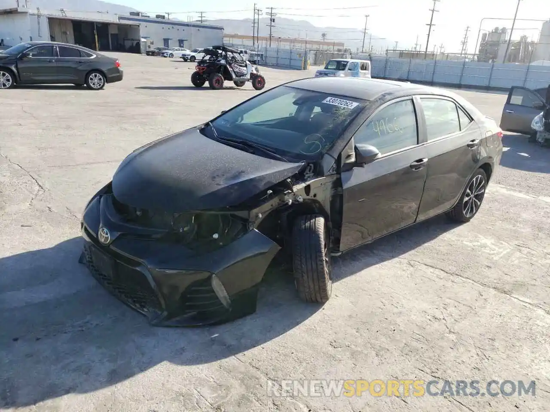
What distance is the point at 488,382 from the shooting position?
8.89ft

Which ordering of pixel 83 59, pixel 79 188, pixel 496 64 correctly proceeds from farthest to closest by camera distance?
pixel 496 64
pixel 83 59
pixel 79 188

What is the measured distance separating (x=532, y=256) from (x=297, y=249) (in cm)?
277

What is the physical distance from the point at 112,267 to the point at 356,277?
2026mm

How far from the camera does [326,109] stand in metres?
3.86

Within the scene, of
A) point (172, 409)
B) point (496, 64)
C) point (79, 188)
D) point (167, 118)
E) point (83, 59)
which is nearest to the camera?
point (172, 409)

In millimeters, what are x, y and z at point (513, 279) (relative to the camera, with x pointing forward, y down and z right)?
(3932, 673, 2180)

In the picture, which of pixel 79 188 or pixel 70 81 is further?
pixel 70 81

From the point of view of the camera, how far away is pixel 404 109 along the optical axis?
13.1 feet

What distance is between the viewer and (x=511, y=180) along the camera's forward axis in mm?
7043

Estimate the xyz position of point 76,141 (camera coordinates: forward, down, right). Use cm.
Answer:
(773, -115, -356)

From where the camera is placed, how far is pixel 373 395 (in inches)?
101

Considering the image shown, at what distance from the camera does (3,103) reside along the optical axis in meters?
11.0

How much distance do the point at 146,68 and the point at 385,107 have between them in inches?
1078

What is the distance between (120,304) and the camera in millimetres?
3213

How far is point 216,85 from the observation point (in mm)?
17844

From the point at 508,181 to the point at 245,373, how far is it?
606 centimetres

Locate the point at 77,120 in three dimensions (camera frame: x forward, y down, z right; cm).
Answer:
(959, -191, -439)

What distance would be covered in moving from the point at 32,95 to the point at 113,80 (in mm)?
3209

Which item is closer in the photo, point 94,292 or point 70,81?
point 94,292

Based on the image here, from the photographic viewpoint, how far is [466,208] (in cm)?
498

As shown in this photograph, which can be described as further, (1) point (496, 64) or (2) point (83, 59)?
(1) point (496, 64)

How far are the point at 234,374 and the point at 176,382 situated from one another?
0.35 m
